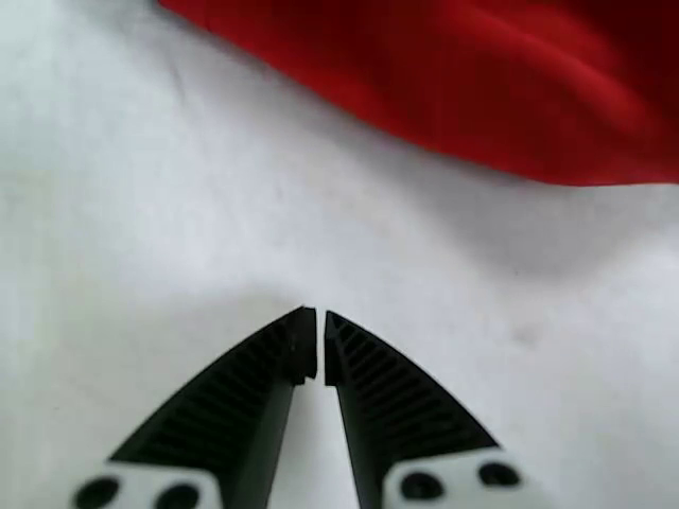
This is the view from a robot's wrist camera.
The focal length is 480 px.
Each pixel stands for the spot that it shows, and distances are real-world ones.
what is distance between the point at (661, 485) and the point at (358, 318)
It's about 9.3 centimeters.

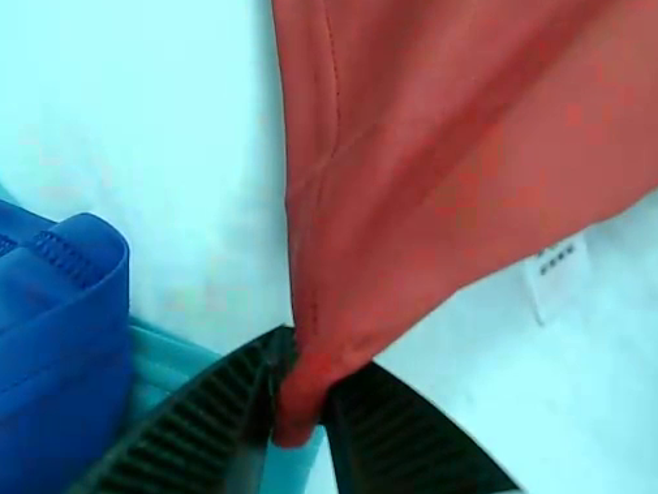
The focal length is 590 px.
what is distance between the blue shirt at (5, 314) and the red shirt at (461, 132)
It's about 12.1 centimeters.

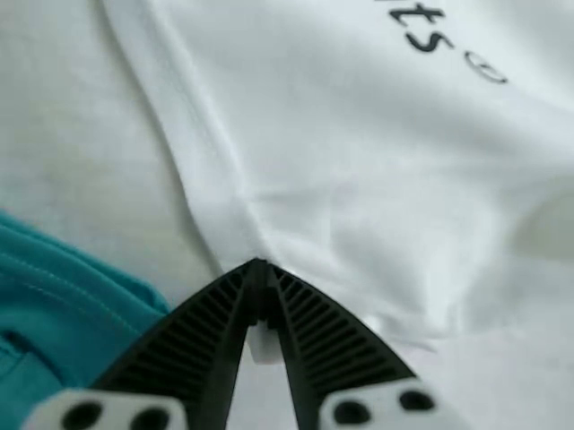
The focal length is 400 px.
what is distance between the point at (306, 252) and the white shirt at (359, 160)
It's about 3.2 centimeters.

